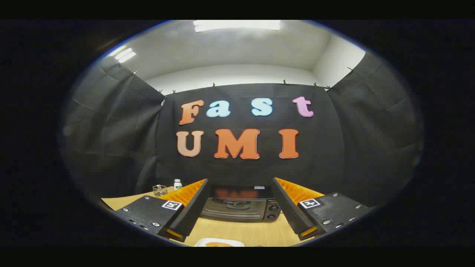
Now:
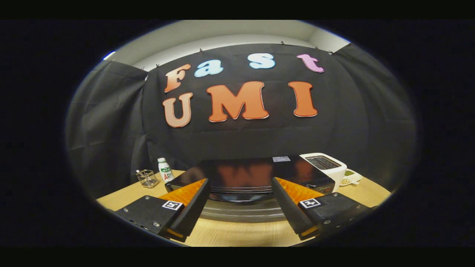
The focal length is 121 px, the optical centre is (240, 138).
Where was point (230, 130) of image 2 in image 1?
[229, 164]
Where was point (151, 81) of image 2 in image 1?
[168, 108]
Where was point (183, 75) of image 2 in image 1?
[196, 111]
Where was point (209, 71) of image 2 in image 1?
[219, 113]
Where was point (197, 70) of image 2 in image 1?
[209, 109]
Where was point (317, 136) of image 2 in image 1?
[298, 173]
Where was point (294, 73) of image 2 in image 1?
[286, 120]
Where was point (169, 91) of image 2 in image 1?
[184, 124]
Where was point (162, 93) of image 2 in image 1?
[177, 123]
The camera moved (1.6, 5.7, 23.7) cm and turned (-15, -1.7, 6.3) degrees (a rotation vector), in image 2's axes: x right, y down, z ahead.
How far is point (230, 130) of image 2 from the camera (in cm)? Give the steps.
In image 1: (229, 164)
Lens distortion: small
Without the rotation = (229, 164) rotated by (15, 1.7, -6.3) degrees = (234, 133)
Disparity in x = 234 − 230 = 4 px, too small to triangulate
Depth ≈ 77.0 cm
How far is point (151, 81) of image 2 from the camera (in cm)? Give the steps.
In image 1: (168, 108)
Lens distortion: too large to triangulate
Depth ≈ 78.4 cm
